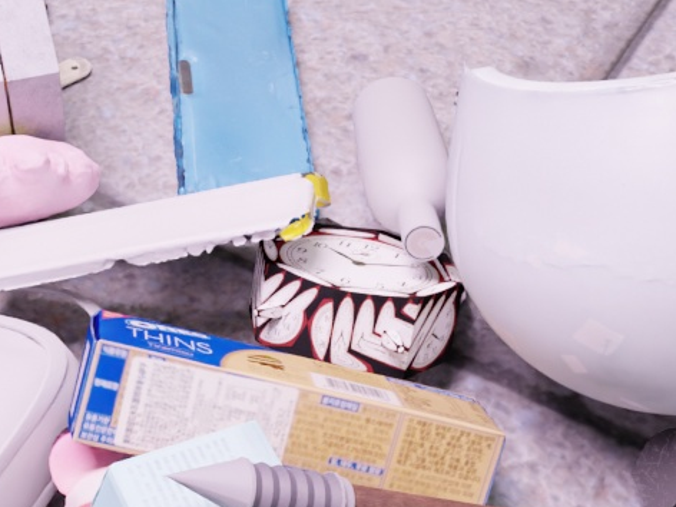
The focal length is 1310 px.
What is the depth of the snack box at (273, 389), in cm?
65.1
